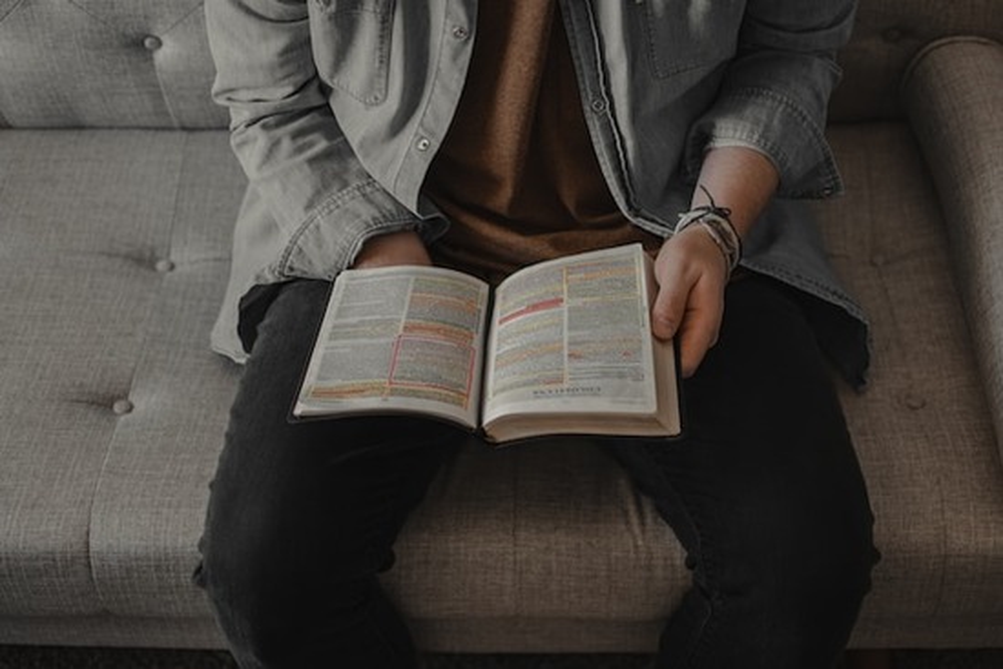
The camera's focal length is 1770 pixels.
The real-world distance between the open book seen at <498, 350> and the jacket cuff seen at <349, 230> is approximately 19 cm.
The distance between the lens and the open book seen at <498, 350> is 131 cm.
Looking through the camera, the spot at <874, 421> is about 146 cm away.
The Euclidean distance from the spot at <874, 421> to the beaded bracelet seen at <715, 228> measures 22 cm.
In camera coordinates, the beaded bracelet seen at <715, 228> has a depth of 138 cm.
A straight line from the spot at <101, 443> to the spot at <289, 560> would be 25 cm long.
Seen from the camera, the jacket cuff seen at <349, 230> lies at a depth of 143 cm.
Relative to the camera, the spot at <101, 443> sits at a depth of 147 cm.
